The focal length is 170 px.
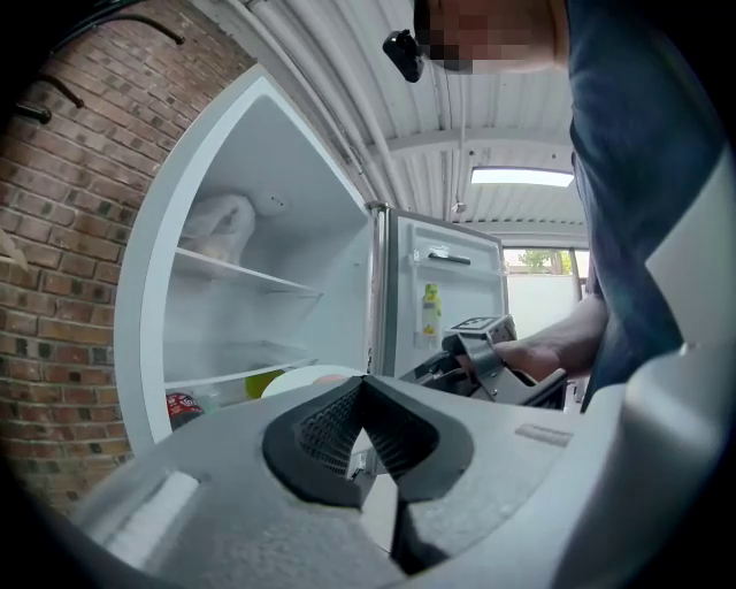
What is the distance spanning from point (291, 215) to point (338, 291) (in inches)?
10.54

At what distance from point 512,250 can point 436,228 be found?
3.786 metres

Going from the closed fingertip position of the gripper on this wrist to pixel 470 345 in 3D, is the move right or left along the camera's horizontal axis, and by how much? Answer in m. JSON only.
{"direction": "right", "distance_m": 0.094}

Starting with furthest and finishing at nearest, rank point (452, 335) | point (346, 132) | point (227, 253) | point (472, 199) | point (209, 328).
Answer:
point (472, 199) > point (346, 132) > point (209, 328) > point (227, 253) > point (452, 335)

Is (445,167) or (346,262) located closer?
(346,262)

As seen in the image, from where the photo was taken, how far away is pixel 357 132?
114.2 centimetres

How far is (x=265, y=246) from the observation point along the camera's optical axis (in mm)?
614

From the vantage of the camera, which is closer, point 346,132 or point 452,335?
point 452,335

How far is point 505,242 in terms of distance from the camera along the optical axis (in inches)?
112.20

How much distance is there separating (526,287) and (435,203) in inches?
97.61

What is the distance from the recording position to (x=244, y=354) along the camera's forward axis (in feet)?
1.716

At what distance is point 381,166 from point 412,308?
1.843 metres

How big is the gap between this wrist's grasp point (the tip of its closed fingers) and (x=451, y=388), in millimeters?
98

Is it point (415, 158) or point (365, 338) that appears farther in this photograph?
point (415, 158)

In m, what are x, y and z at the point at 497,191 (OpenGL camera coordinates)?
(1.970, 1.546, -2.051)

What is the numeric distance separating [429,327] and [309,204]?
439mm

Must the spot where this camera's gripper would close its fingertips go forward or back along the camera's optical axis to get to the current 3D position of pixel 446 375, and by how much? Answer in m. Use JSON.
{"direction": "forward", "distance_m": 0.044}

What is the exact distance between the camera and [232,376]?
0.252 meters

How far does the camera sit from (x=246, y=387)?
467mm

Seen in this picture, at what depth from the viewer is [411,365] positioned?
1.368ft

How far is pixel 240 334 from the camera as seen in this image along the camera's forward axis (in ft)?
1.718

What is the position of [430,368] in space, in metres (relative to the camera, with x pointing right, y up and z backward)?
(0.068, -0.081, -0.172)

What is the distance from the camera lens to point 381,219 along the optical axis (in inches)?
19.81

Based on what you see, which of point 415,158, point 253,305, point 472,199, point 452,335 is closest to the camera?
point 452,335

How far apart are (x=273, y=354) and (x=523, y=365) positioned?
26.74 inches

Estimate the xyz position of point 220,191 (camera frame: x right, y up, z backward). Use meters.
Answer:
(-0.360, 0.249, -0.312)

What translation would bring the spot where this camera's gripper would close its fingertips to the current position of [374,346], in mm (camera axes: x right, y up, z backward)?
(10, -88, -335)
